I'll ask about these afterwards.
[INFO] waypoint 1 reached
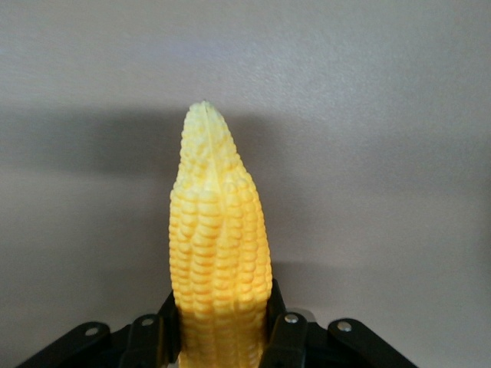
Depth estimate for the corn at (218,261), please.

114 mm

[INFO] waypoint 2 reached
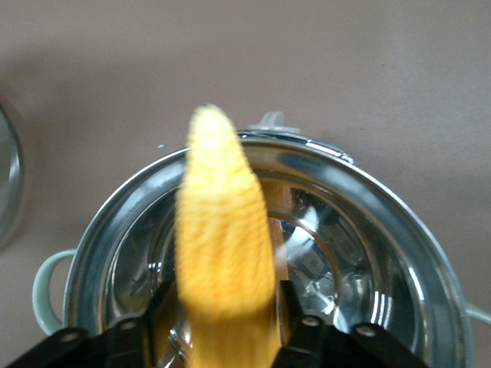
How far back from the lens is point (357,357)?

99 mm

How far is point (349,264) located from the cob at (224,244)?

106 mm

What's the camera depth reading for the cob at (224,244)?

158 mm

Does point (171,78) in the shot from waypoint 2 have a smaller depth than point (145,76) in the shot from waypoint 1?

nope

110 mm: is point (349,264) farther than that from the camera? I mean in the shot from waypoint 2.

yep

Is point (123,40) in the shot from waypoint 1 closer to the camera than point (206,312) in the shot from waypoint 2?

yep

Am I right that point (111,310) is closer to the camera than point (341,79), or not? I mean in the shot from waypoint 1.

nope

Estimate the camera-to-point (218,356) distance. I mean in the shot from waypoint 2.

157 mm

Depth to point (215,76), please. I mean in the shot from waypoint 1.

135 mm

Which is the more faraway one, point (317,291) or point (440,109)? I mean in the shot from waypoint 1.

point (317,291)

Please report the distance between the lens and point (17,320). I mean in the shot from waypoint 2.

359 mm

